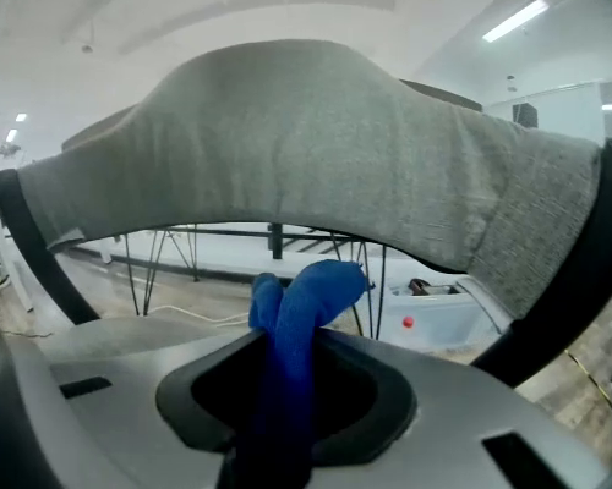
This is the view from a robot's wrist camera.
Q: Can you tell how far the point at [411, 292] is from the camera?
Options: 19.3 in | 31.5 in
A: 31.5 in
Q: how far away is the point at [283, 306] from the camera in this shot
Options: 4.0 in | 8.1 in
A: 4.0 in
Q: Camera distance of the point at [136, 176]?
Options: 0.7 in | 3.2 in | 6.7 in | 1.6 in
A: 6.7 in
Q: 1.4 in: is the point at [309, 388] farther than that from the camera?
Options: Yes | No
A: Yes
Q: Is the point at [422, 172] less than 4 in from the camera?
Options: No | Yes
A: No
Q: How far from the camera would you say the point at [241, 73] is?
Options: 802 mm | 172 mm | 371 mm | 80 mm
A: 172 mm
